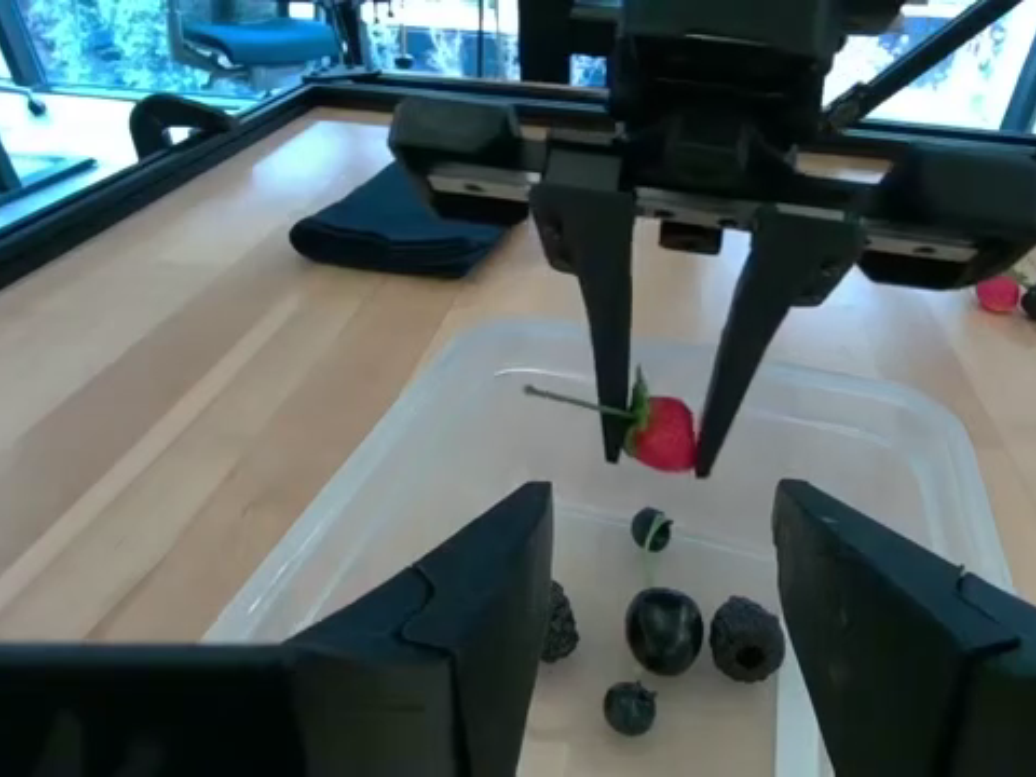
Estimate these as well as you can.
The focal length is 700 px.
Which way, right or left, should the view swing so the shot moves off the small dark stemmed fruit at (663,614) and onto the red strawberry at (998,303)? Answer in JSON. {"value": "right"}
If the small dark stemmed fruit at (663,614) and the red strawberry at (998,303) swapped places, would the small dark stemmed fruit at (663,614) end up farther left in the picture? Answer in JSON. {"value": "no"}
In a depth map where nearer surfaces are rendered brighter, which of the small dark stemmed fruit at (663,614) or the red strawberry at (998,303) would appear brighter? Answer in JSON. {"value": "the small dark stemmed fruit"}
